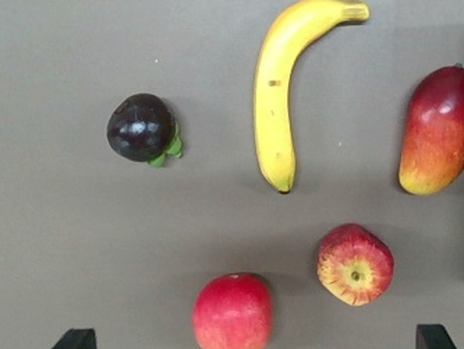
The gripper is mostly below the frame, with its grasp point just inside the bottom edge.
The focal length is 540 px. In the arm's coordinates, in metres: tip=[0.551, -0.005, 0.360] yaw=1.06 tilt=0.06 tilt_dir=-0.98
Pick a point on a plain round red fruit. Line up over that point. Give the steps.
Plain round red fruit: at (232, 309)
Where the gripper would land: (293, 150)
Offset right in the picture: about -0.057 m
Offset up in the picture: about -0.139 m
Picture right, in the arm's axes = (cos(yaw), sin(yaw)) = (cos(1.06), sin(1.06)) = (0.489, 0.872)
Picture up, in the arm's axes = (-sin(yaw), cos(yaw)) = (-0.872, 0.489)
Move = offset right * picture right + offset up * picture up = -0.057 * (0.489, 0.872) + (-0.139) * (-0.872, 0.489) = (0.093, -0.118) m
Target = tip + move = (0.551, -0.005) + (0.093, -0.118) = (0.644, -0.123) m
Length of the move = sqrt(0.093^2 + (-0.118)^2) = 0.150 m
Lined up before the move (within 0.02 m)? 0.150 >= 0.02, so no
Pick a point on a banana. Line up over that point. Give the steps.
Banana: at (310, 17)
Where the gripper would land: (293, 150)
Offset right in the picture: about 0.018 m
Offset up in the picture: about 0.120 m
Picture right, in the arm's axes = (cos(yaw), sin(yaw)) = (cos(1.06), sin(1.06)) = (0.489, 0.872)
Picture up, in the arm's axes = (-sin(yaw), cos(yaw)) = (-0.872, 0.489)
Move = offset right * picture right + offset up * picture up = 0.018 * (0.489, 0.872) + 0.120 * (-0.872, 0.489) = (-0.096, 0.074) m
Target = tip + move = (0.551, -0.005) + (-0.096, 0.074) = (0.455, 0.069) m
Length of the move = sqrt((-0.096)^2 + 0.074^2) = 0.121 m
Lined up before the move (within 0.02 m)? 0.121 >= 0.02, so no
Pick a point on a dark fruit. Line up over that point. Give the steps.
Dark fruit: at (142, 127)
Where the gripper would land: (293, 150)
Offset right in the picture: about -0.131 m
Offset up in the picture: about 0.027 m
Picture right, in the arm's axes = (cos(yaw), sin(yaw)) = (cos(1.06), sin(1.06)) = (0.489, 0.872)
Picture up, in the arm's axes = (-sin(yaw), cos(yaw)) = (-0.872, 0.489)
Move = offset right * picture right + offset up * picture up = -0.131 * (0.489, 0.872) + 0.027 * (-0.872, 0.489) = (-0.088, -0.101) m
Target = tip + move = (0.551, -0.005) + (-0.088, -0.101) = (0.463, -0.106) m
Length of the move = sqrt((-0.088)^2 + (-0.101)^2) = 0.134 m
Lined up before the move (within 0.02 m)? 0.134 >= 0.02, so no
